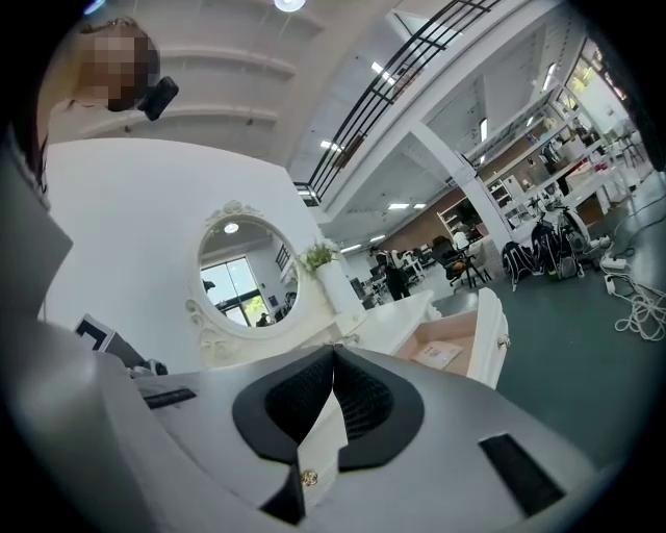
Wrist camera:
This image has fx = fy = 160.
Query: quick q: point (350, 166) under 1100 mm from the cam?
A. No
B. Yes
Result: A
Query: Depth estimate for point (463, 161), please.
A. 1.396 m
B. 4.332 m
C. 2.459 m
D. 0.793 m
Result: A
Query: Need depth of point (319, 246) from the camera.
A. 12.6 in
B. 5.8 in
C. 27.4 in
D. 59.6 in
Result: C
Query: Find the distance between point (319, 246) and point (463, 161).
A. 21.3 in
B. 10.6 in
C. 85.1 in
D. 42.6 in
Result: C
